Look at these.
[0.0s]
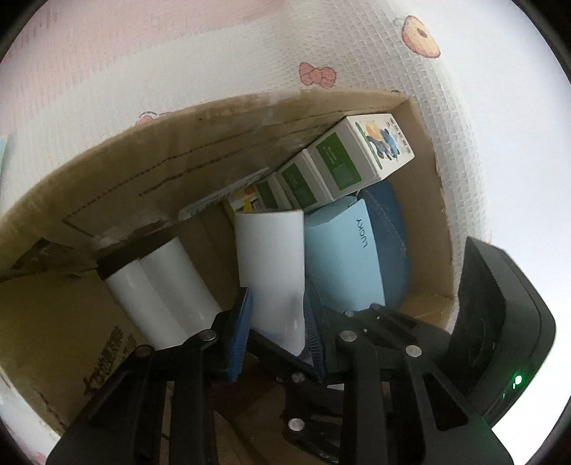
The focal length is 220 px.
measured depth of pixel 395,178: 0.206 m.
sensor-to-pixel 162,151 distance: 0.062 m.
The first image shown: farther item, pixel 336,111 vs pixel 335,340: Pixel 336,111.
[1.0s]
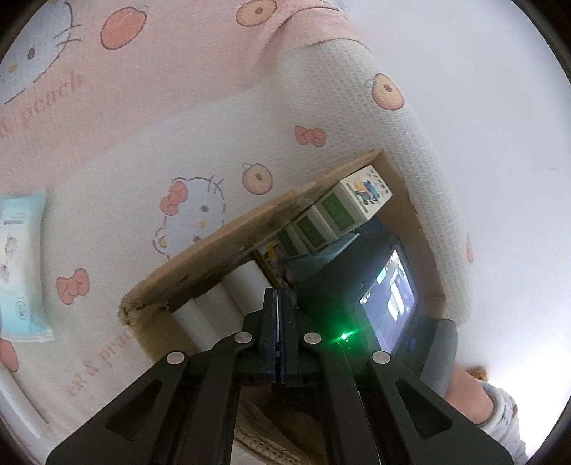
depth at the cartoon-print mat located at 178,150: 0.298 m.
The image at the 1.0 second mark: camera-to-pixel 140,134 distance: 0.263 m.
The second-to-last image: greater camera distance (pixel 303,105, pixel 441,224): Pixel 441,224.
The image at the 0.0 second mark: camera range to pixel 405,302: 0.248 m.
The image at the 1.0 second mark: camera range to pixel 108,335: 0.191 m.
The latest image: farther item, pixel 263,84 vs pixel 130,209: Pixel 263,84.
